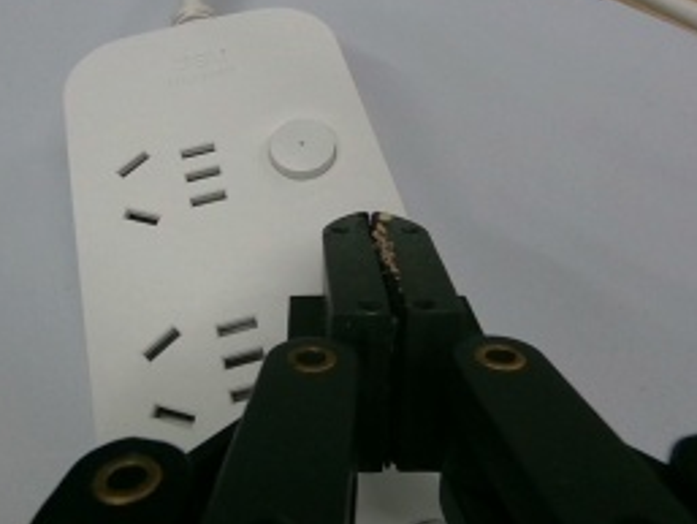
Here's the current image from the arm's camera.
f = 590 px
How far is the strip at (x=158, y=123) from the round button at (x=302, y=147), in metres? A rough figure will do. ~0.03 metres
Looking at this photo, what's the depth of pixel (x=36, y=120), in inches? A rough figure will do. ~7 inches
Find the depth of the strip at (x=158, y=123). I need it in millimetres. ~130 millimetres
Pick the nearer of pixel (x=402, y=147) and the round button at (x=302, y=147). The round button at (x=302, y=147)
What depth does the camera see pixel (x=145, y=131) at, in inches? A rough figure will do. ~5 inches
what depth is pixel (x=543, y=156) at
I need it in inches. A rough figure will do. ~7 inches
